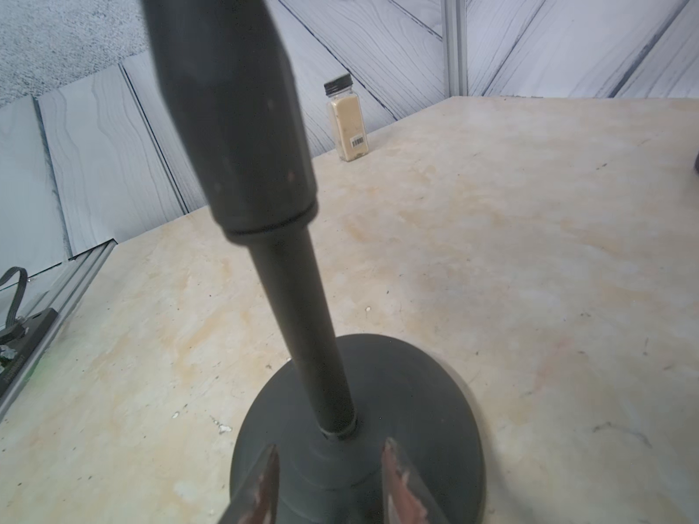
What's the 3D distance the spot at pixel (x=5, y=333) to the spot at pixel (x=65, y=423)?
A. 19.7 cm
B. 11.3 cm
A

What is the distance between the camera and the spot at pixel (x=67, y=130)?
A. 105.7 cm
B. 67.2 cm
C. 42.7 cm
C

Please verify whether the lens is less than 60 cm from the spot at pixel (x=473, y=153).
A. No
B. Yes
B

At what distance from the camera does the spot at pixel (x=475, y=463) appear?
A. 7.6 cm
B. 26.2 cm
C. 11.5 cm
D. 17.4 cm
C

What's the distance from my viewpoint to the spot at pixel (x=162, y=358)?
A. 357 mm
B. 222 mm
B

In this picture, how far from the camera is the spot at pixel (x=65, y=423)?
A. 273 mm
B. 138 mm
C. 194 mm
C

